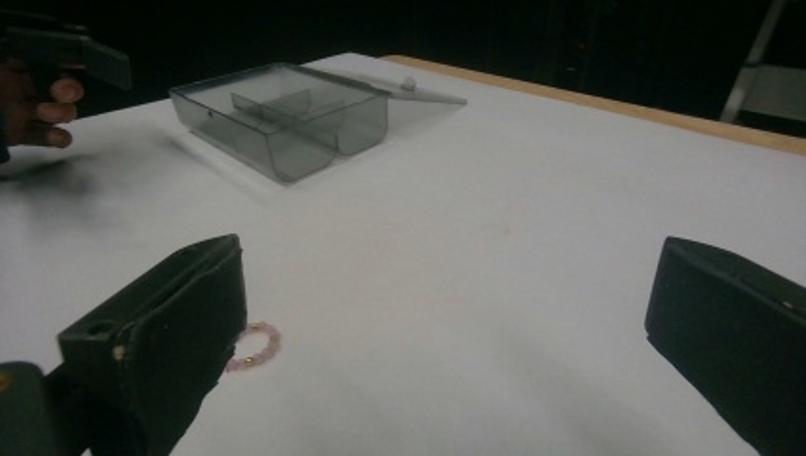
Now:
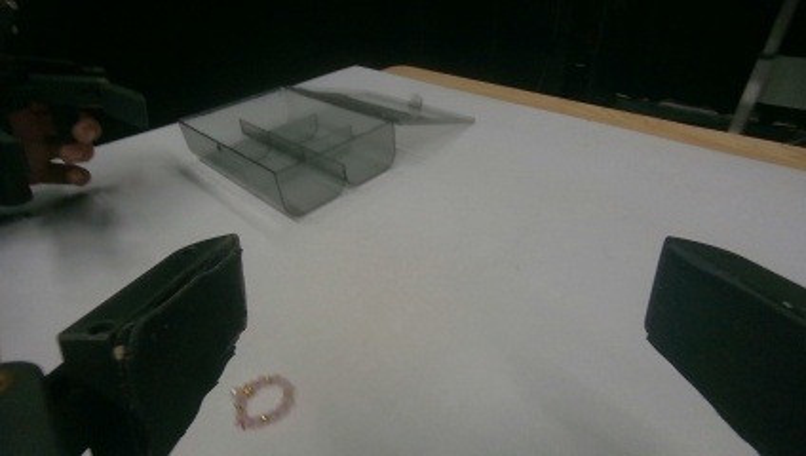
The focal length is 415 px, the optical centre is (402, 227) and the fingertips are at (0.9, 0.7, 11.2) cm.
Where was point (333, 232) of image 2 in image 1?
[324, 198]
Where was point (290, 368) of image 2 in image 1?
[277, 316]
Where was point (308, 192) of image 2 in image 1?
[300, 161]
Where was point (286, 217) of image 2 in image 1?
[276, 183]
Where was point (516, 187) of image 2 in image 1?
[507, 160]
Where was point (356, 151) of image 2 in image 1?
[349, 125]
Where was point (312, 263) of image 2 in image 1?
[302, 225]
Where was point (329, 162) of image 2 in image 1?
[322, 132]
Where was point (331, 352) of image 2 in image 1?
[319, 303]
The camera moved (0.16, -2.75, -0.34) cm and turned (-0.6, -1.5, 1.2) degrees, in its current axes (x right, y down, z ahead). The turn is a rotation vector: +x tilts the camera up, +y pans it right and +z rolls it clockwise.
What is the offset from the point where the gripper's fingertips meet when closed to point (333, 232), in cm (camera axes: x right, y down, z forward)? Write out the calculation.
Match in image 1: (324, 198)
Lens distortion: small
With the camera's turn undone = (324, 198) rotated by (0.6, 1.5, -1.2) degrees = (335, 195)
Disparity in y = 195 - 232 = -37 px
Pixels from centre = 195 - 227 = -32 px
Depth = (focal length * move down - pixels from centre * move ahead) / disparity = (415 * (-2.75) - (-32) * (-0.34)) / (-37) = (-1141.25 - 10.88) / (-37) = -1152.13 / (-37) = 31.1 cm
Right of the camera = (x - centre x) * depth / focal length = (333 - 402) * 31.1 / 415 = -5.2 cm
Down from the camera = (y - centre y) * depth / focal length = (232 - 227) * 31.1 / 415 = 0.4 cm
Offset = (right, down, depth) - fingertips = (-5.2, 0.4, 31.1) - (0.9, 0.7, 11.2) = (-6.1, -0.3, 19.9) cm
Between the fingers? no
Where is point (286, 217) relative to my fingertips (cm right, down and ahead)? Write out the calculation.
Match in image 1: (276, 183)
Lens distortion: small
With the camera's turn undone = (276, 183) rotated by (0.6, 1.5, -1.2) degrees = (287, 181)
Disparity in y = 181 - 217 = -36 px
Pixels from centre = 181 - 227 = -46 px
Depth = (focal length * move down - pixels from centre * move ahead) / disparity = (415 * (-2.75) - (-46) * (-0.34)) / (-36) = (-1141.25 - 15.64) / (-36) = -1156.89 / (-36) = 32.1 cm
Right of the camera = (x - centre x) * depth / focal length = (286 - 402) * 32.1 / 415 = -9.0 cm
Down from the camera = (y - centre y) * depth / focal length = (217 - 227) * 32.1 / 415 = -0.8 cm
Offset = (right, down, depth) - fingertips = (-9.0, -0.8, 32.1) - (0.9, 0.7, 11.2) = (-9.9, -1.5, 20.9) cm
Between the fingers? no
